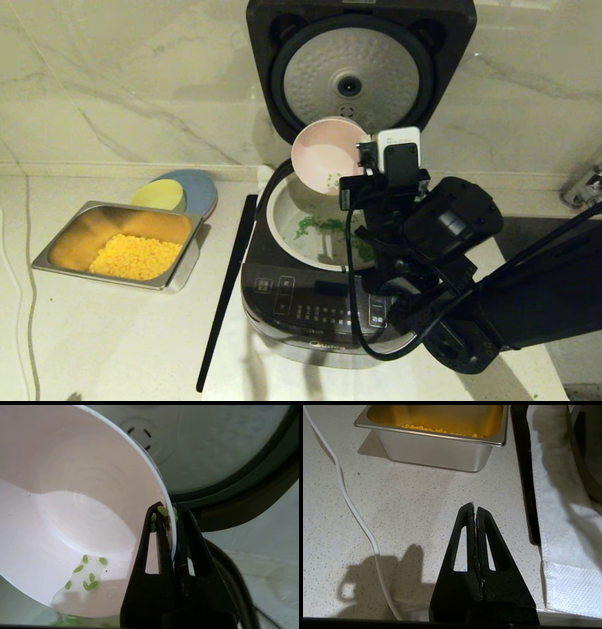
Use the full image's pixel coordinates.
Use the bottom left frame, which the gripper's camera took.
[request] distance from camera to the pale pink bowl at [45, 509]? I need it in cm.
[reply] 19.8 cm
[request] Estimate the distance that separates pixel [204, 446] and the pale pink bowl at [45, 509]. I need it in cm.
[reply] 15.5 cm
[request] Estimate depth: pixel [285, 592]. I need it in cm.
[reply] 43.5 cm
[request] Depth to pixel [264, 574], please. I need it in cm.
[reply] 45.3 cm
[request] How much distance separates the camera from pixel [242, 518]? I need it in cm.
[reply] 21.1 cm
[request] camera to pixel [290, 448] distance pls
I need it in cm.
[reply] 15.6 cm
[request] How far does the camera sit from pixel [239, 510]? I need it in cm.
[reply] 20.6 cm
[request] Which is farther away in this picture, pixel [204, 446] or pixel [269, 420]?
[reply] pixel [204, 446]
